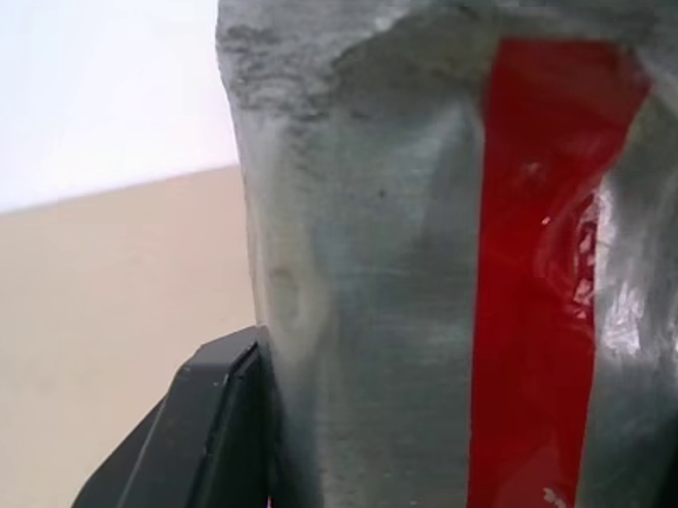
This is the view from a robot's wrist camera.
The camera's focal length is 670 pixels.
Estimate the camera's range to the jar at column 487, row 288.
Answer: It's 0.061 m away.
What distance separates the point at column 402, row 298 from the camera?
Answer: About 0.062 m.
how far the point at column 402, row 298 from the jar at column 487, row 288
Answer: It's about 0.008 m.
What is the distance between the camera and the point at column 451, row 363?
Answer: Maybe 0.063 m.
Is the camera more than 0.2 m away from the point at column 419, row 385? Yes or no?
Answer: No
Now find how far the point at column 451, row 363 is from the point at column 282, row 327.
Answer: Estimated: 0.018 m.
How far from the point at column 419, row 385 is the point at column 326, row 234?
Answer: I'd say 0.017 m.
How far does the camera sit from the point at column 282, row 327?
Answer: Roughly 0.070 m from the viewpoint.
